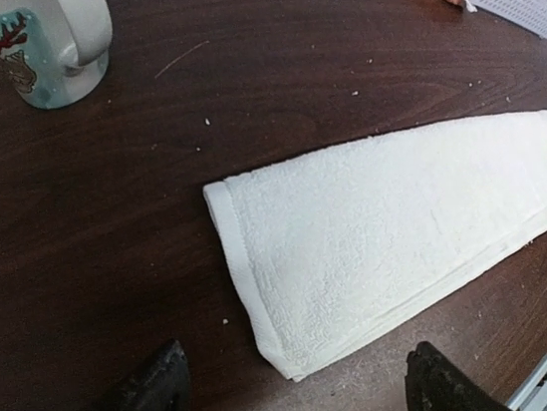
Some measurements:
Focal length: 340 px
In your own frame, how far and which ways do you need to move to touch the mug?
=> Left 12cm, then up 12cm, then forward 7cm
